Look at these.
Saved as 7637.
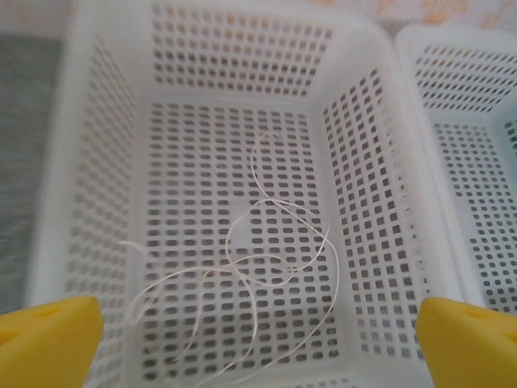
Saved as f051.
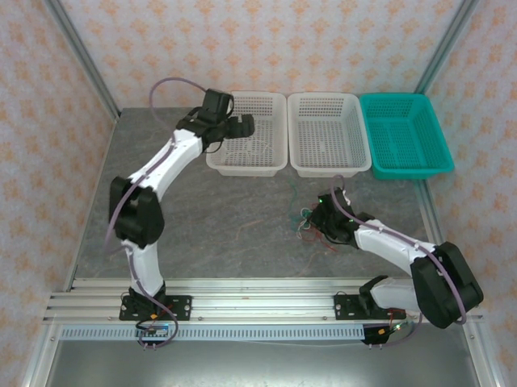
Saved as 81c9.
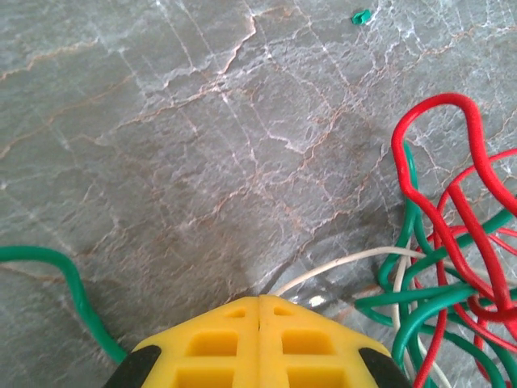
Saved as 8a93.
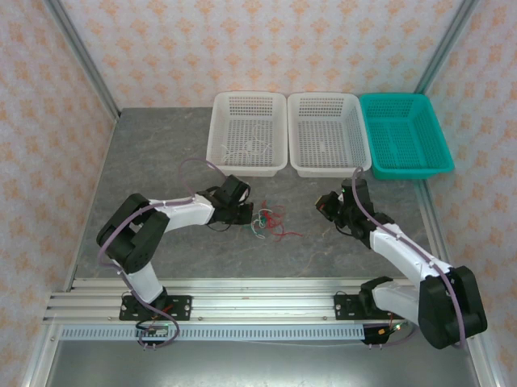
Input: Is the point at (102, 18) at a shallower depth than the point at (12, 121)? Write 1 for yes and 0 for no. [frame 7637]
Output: 1
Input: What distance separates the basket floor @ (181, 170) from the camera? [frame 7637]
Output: about 30.6 cm
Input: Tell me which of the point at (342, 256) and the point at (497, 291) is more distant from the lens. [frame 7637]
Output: the point at (497, 291)
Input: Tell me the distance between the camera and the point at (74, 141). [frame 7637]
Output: about 19.4 cm
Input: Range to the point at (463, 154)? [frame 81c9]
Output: about 12.0 cm
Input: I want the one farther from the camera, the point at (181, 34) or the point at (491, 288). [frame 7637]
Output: the point at (491, 288)
